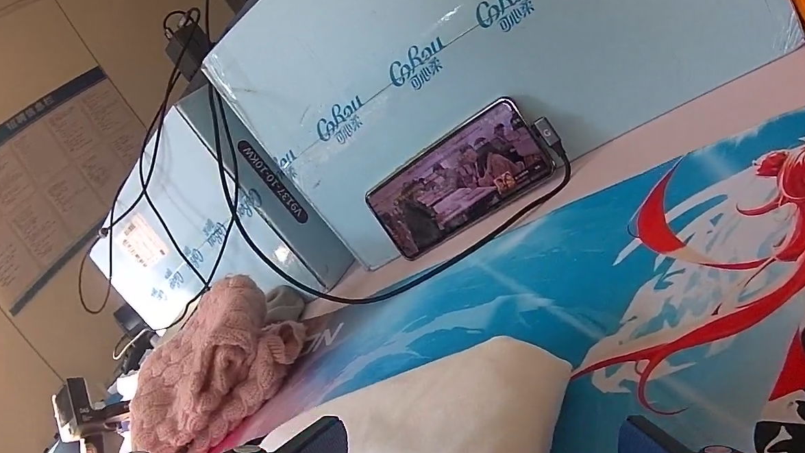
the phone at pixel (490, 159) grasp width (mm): 74
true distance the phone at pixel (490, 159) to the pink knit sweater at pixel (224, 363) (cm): 27.1
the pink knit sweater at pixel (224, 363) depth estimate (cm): 37.1
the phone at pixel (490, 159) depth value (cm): 40.5
